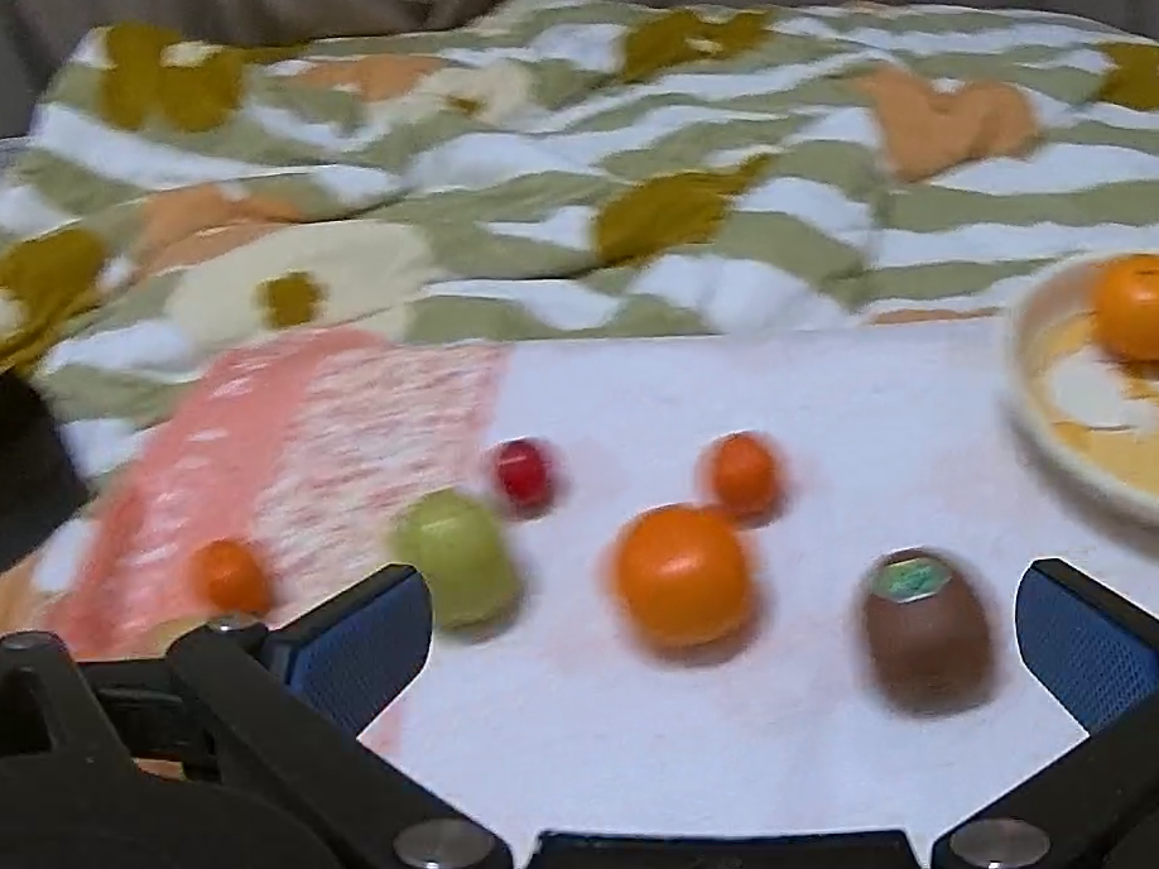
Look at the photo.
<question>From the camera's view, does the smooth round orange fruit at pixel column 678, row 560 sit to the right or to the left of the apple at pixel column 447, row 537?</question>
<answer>Right.</answer>
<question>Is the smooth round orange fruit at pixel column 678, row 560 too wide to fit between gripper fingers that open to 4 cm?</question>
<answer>Yes.</answer>
